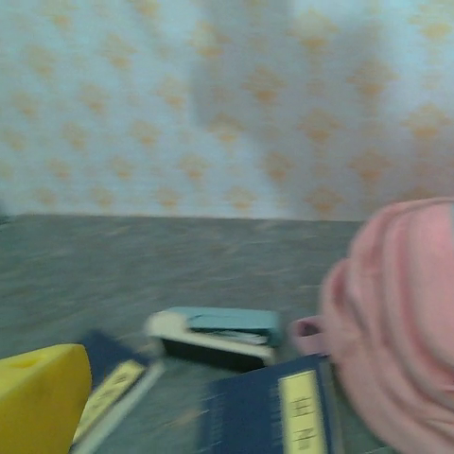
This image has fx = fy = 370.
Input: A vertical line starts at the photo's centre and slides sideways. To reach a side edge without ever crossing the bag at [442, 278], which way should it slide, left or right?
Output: Left
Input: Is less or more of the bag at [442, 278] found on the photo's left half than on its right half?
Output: Less
